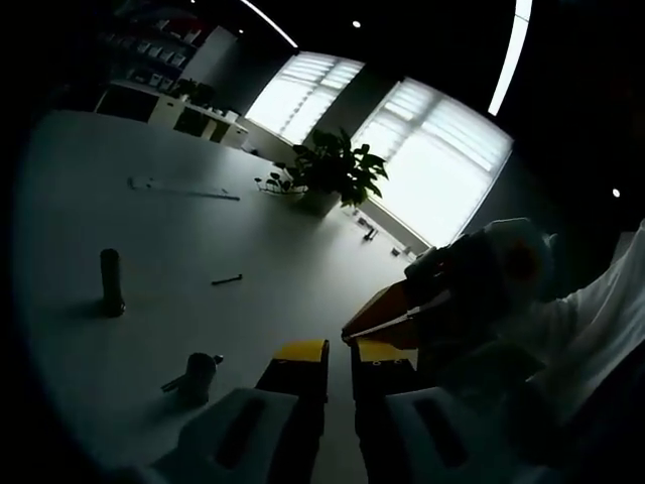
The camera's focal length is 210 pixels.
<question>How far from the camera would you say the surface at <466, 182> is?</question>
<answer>Approximately 203 centimeters.</answer>
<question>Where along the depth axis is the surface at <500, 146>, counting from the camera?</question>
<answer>178 centimeters or so.</answer>
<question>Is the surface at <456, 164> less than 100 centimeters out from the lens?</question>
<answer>No.</answer>
